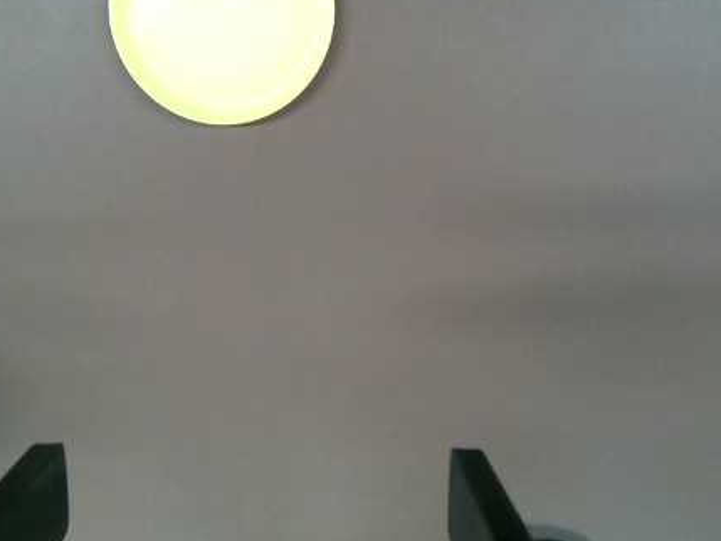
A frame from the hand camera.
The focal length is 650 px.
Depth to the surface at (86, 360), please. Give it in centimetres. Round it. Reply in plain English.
It's roughly 61 centimetres from the lens.
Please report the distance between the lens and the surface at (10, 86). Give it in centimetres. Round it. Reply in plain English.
I'd estimate 53 centimetres.
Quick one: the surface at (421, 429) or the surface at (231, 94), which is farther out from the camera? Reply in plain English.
My answer is the surface at (421, 429).
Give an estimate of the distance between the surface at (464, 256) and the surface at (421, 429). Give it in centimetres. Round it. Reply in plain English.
They're about 18 centimetres apart.
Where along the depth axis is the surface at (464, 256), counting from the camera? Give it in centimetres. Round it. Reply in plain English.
Its depth is about 60 centimetres.
